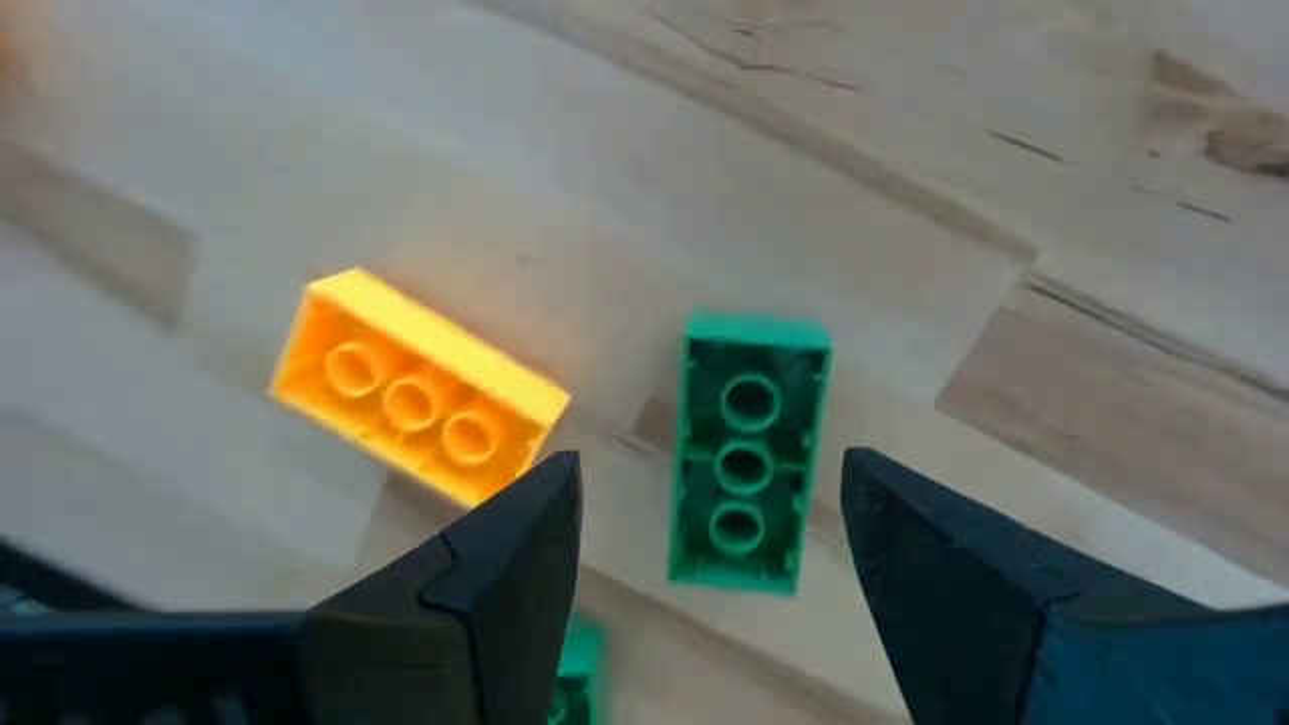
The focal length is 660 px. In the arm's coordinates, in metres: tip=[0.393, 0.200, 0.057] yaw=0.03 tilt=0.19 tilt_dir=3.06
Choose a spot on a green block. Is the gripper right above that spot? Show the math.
Green block: pixel (746, 480)
Spot straight below the gripper: (738, 391)
Offset right in the picture ≈ 0.002 m
Offset up in the picture ≈ -0.021 m
Picture right, in the arm's axes = (cos(yaw), sin(yaw)) = (cos(0.03), sin(0.03)) = (1.000, 0.030)
Picture up, in the arm's axes = (-sin(yaw), cos(yaw)) = (-0.030, 1.000)
Move = offset right × picture right + offset up × picture up = 0.002 × (1.000, 0.030) + (-0.021) × (-0.030, 1.000) = (0.003, -0.021) m
Target = tip + move = (0.393, 0.200) + (0.003, -0.021) = (0.396, 0.179) m
Length of the move = √(0.003² + (-0.021)²) = 0.021 m
Lined up (within 0.02 m)? 0.021 ≥ 0.02, so no
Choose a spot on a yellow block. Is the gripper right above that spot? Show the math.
Yellow block: pixel (413, 387)
Spot straight below the gripper: (738, 391)
Offset right in the picture ≈ -0.077 m
Offset up in the picture ≈ -0.004 m
Picture right, in the arm's axes = (cos(yaw), sin(yaw)) = (cos(0.03), sin(0.03)) = (1.000, 0.030)
Picture up, in the arm's axes = (-sin(yaw), cos(yaw)) = (-0.030, 1.000)
Move = offset right × picture right + offset up × picture up = -0.077 × (1.000, 0.030) + (-0.004) × (-0.030, 1.000) = (-0.077, -0.006) m
Target = tip + move = (0.393, 0.200) + (-0.077, -0.006) = (0.316, 0.194) m
Length of the move = √((-0.077)² + (-0.006)²) = 0.077 m
Lined up (within 0.02 m)? 0.077 ≥ 0.02, so no
